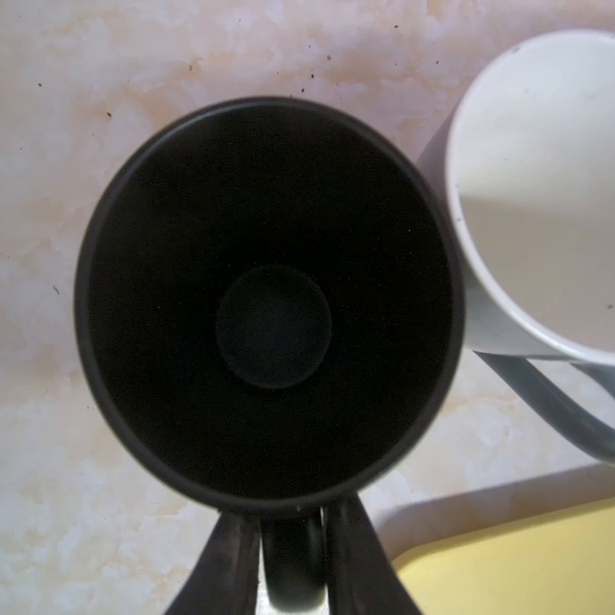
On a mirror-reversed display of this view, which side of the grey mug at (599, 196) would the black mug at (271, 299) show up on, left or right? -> right
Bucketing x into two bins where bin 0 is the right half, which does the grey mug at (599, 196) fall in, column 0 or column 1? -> column 0
